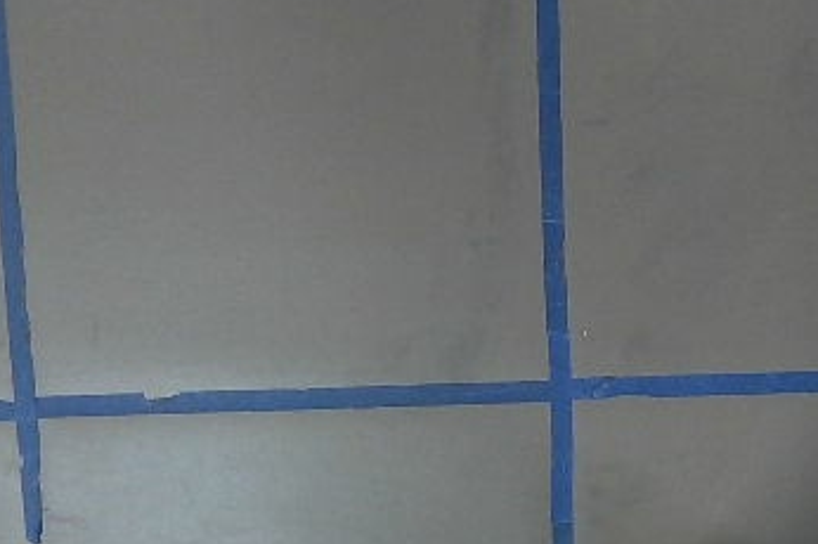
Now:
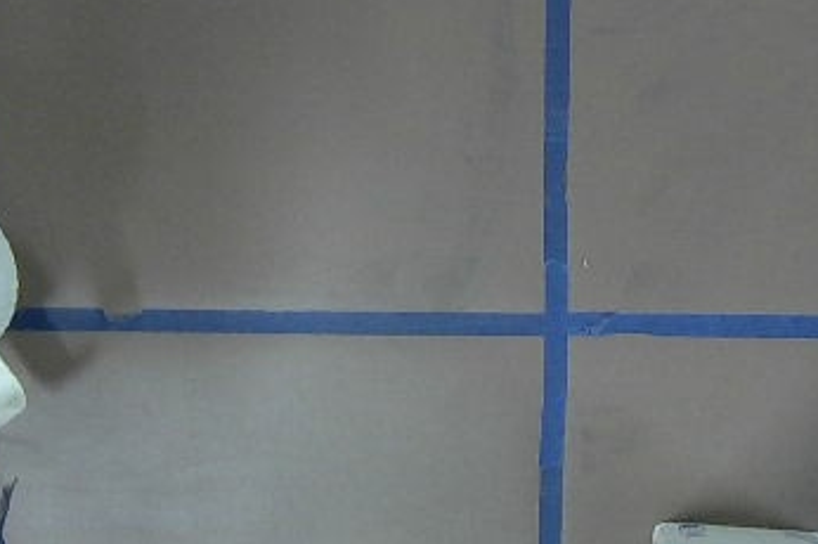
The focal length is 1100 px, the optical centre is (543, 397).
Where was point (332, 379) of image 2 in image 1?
[355, 450]
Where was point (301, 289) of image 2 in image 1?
[324, 368]
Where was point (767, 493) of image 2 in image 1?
[765, 539]
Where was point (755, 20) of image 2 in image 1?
[729, 106]
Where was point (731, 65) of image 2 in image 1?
[709, 147]
